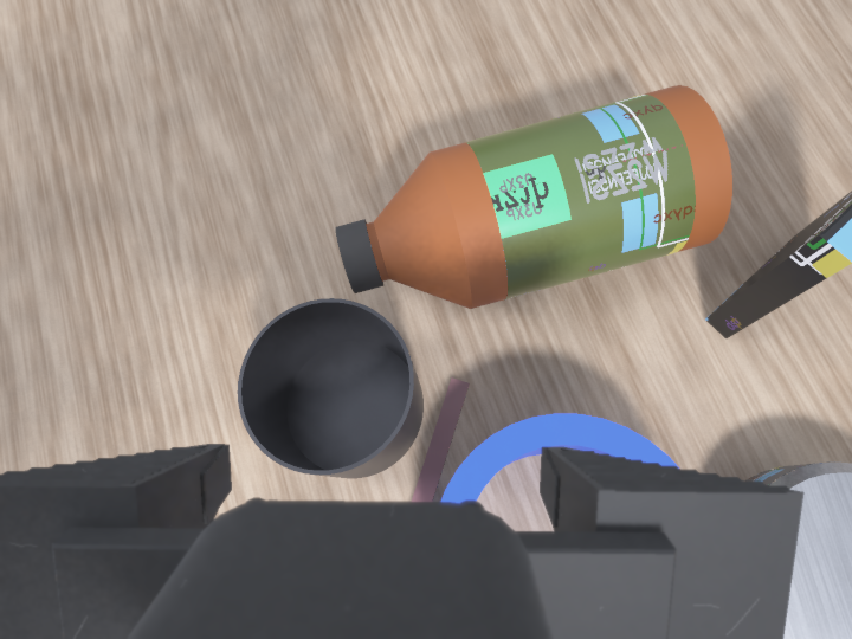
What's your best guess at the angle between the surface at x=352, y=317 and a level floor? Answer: 90 deg
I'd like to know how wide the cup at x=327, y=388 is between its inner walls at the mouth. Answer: 62 mm
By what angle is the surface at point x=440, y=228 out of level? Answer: 41 deg
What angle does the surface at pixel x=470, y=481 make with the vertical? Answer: 90 deg
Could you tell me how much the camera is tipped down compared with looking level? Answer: 73 deg
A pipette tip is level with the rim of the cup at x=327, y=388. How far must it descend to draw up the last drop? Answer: 56 mm
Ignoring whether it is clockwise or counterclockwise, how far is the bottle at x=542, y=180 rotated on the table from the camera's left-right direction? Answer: 15 deg
